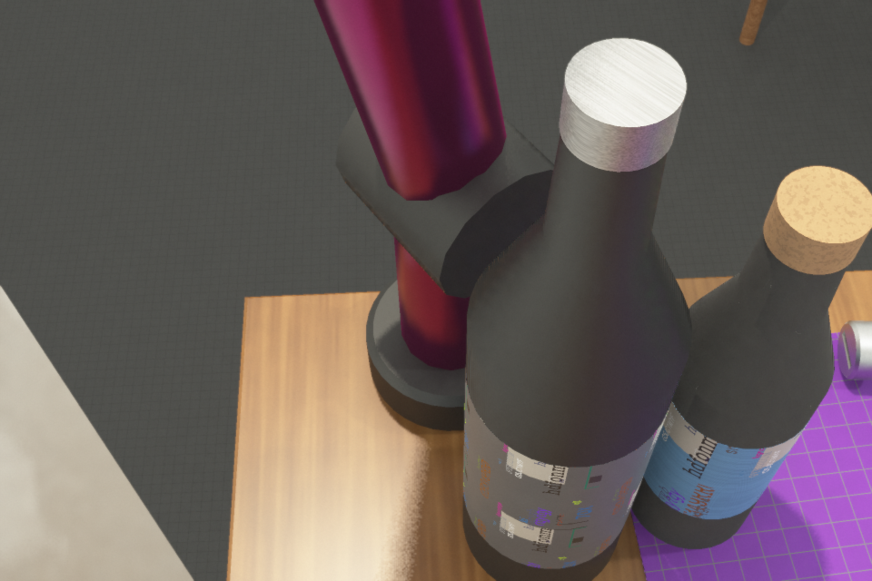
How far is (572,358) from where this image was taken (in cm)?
32.7

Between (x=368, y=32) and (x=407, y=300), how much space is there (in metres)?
0.189

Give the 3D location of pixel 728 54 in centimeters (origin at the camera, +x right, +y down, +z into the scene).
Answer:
(54.5, -44.0, 198.7)

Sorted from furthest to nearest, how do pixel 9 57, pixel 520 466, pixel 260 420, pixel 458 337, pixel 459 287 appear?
pixel 9 57
pixel 260 420
pixel 458 337
pixel 459 287
pixel 520 466

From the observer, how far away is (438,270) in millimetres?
410

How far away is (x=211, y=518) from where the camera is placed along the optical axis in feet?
4.954

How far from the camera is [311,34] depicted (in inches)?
79.92

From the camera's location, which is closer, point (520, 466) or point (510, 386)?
point (510, 386)

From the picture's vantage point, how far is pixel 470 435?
409 mm

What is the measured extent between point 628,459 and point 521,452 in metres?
0.039

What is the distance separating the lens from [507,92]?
1944mm

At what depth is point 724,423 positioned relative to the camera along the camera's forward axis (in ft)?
1.309

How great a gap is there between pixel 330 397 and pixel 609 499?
19.3cm

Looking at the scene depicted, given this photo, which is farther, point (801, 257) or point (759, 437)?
point (759, 437)

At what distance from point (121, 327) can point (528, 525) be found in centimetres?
136.8

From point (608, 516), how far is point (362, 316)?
205mm

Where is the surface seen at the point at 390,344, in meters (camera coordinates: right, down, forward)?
(-0.023, 0.027, 0.531)

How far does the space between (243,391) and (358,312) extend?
0.247ft

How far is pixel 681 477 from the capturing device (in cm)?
45.1

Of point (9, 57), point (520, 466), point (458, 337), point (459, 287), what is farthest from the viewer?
point (9, 57)

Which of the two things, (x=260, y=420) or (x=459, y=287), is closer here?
(x=459, y=287)

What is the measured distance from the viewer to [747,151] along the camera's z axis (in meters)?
1.861

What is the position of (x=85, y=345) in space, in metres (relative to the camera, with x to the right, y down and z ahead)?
(-0.548, 0.086, 1.666)
